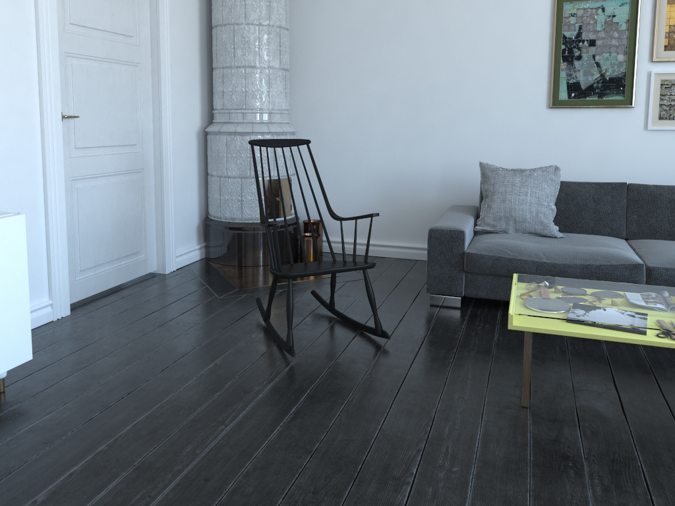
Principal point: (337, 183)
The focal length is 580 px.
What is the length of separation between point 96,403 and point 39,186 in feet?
4.43

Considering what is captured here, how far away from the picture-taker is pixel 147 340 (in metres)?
2.94

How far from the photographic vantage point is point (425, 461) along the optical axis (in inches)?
75.4

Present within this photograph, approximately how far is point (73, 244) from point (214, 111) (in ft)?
5.07

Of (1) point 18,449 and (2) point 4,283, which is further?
(2) point 4,283

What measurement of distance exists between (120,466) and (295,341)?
1.18 metres

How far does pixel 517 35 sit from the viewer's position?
4.28 meters

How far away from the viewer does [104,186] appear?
3663 millimetres

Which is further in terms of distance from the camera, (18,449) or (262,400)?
(262,400)

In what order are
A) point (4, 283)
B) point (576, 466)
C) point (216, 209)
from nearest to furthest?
point (576, 466), point (4, 283), point (216, 209)

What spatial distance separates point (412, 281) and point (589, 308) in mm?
7382

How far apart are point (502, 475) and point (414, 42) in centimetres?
337

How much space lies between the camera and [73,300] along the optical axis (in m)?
3.45

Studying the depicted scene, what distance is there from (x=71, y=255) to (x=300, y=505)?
7.62 feet

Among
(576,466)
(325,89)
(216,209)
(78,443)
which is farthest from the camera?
(325,89)

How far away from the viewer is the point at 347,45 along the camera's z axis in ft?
15.4

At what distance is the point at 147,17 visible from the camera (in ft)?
13.1

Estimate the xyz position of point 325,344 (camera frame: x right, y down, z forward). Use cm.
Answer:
(-6, 81, 290)

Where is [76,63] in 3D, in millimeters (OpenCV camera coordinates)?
(-1532, -707, 3411)

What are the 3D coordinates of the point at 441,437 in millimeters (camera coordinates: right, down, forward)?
(369, 901, 2065)

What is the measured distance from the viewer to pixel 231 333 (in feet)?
10.0

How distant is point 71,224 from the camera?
11.2 ft

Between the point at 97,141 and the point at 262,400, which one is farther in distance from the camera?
the point at 97,141
